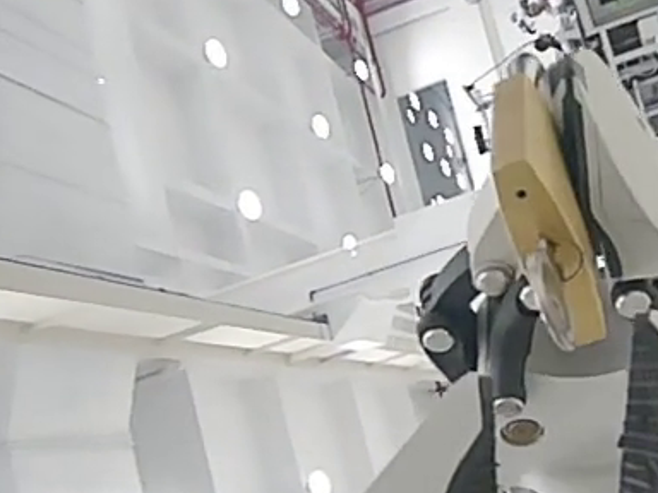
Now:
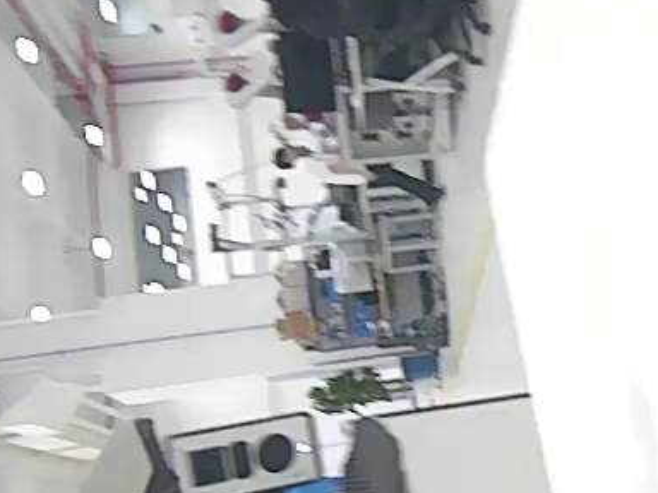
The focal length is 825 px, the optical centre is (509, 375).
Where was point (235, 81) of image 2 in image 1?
out of view
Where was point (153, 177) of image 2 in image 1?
[418, 97]
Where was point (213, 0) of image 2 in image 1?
out of view
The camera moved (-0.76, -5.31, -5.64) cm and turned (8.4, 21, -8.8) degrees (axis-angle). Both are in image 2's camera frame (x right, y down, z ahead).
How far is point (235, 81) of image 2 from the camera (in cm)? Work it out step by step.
Same point in image 1: out of view, so can't triangulate
Estimated depth: about 580.3 cm
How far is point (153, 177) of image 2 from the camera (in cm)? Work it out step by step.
Same point in image 1: (418, 97)
Lens distortion: too large to triangulate
Estimated depth: about 578.0 cm
